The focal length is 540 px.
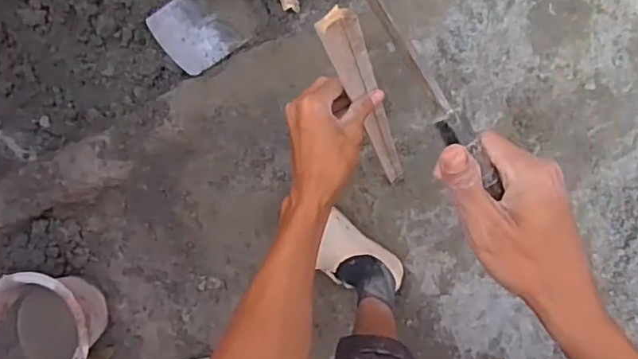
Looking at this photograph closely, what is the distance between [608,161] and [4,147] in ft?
4.56

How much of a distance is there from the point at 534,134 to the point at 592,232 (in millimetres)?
238

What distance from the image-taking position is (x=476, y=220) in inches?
13.99

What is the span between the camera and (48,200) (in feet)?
3.73

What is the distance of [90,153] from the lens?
3.636ft

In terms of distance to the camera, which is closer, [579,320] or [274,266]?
[579,320]

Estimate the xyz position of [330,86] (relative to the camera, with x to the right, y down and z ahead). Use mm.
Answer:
(12, -96, 548)

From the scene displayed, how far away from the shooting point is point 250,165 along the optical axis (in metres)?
1.17

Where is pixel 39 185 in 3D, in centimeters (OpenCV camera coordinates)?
(-57.6, 1.1, 112.1)

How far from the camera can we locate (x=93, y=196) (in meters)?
1.17

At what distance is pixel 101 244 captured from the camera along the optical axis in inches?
48.26

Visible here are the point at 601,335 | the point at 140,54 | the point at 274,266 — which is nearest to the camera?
the point at 601,335

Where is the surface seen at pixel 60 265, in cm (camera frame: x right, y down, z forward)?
(-58.1, 19.0, 124.1)

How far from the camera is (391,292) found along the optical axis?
1.10 metres

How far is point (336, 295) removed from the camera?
1.22m

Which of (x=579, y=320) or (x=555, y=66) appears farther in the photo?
(x=555, y=66)

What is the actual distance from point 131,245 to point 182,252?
11.6 centimetres

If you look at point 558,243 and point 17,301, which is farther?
point 17,301

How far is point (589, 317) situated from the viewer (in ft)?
1.14

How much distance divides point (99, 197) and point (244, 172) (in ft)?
1.03

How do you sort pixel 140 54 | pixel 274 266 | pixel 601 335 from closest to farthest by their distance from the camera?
pixel 601 335 → pixel 274 266 → pixel 140 54

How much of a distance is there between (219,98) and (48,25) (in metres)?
0.44

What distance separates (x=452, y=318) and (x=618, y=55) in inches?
26.29
